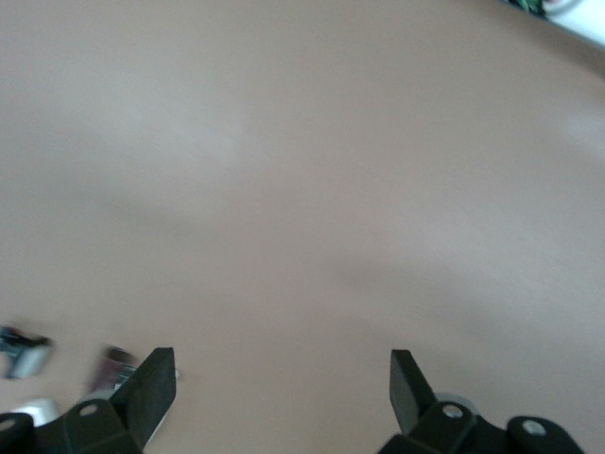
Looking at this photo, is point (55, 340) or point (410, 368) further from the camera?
point (55, 340)

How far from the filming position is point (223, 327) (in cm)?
46.2

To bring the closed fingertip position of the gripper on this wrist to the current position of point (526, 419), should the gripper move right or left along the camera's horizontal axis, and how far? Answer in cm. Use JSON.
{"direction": "right", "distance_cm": 7.2}

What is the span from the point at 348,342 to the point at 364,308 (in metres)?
0.048

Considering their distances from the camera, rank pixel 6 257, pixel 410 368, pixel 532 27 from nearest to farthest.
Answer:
pixel 410 368, pixel 532 27, pixel 6 257

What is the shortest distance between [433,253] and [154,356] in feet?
1.244

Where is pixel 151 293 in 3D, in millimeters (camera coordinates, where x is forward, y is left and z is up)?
(460, 194, -79)

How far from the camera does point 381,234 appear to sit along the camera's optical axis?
1.478ft

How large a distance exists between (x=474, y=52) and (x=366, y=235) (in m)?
0.252

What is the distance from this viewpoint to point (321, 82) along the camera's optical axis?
1.432 feet

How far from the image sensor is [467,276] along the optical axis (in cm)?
45.4

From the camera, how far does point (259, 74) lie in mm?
436

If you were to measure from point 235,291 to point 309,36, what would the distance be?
0.321m

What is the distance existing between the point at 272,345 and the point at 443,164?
0.309 metres

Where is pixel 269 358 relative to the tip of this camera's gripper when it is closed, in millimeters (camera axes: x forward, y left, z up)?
(300, 35, -100)

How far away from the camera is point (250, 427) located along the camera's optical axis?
18.60 inches

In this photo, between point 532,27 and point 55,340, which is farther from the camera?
point 55,340

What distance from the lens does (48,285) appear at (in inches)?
18.13

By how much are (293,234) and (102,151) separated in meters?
0.255

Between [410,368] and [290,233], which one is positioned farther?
[290,233]

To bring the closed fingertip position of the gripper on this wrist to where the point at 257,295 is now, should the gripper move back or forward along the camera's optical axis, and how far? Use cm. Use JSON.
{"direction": "forward", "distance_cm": 29.4}

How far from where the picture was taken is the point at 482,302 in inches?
17.95

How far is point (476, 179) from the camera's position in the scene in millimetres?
444

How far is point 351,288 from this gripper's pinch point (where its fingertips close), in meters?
0.300

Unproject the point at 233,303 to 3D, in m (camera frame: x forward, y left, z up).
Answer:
(0.460, 0.090, -0.090)

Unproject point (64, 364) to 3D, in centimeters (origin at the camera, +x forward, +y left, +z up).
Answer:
(46.9, 31.1, -17.2)

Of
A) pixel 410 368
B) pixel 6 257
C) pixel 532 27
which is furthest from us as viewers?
pixel 6 257
